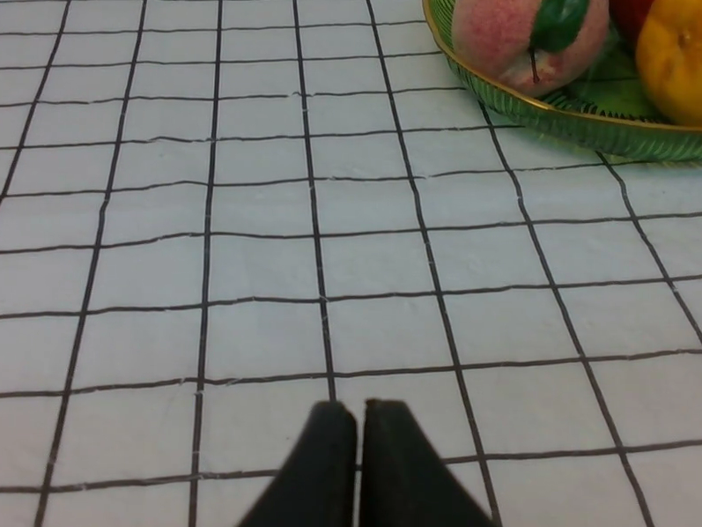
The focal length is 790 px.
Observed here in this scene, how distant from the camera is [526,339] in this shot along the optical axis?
0.30 meters

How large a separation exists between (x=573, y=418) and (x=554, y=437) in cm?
1.1

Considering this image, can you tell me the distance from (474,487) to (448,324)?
0.07m

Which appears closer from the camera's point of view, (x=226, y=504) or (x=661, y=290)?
(x=226, y=504)

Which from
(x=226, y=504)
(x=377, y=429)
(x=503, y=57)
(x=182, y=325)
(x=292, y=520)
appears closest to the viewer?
(x=292, y=520)

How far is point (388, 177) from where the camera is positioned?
377 millimetres

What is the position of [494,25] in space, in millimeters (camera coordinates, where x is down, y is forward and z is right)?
(-113, 378, 68)

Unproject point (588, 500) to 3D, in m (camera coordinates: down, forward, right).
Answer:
(0.075, 0.254, 0.075)

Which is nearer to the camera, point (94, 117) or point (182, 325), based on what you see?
point (182, 325)

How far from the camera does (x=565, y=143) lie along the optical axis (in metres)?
0.40

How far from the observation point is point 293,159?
15.23 inches

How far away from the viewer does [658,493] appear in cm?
25.6

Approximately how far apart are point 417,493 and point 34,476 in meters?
0.21

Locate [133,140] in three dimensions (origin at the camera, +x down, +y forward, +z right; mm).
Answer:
(-62, 398, -109)

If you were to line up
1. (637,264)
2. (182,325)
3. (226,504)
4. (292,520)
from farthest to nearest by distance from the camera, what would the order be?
(637,264), (182,325), (226,504), (292,520)

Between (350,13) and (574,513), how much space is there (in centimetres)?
35.3

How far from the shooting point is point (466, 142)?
0.40 m

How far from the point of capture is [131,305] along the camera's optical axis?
1.028ft

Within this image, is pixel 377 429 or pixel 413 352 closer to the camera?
pixel 377 429

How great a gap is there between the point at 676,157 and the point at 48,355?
0.28 meters

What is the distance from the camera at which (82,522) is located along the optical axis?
245 mm

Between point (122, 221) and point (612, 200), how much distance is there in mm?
221

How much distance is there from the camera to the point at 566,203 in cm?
36.5
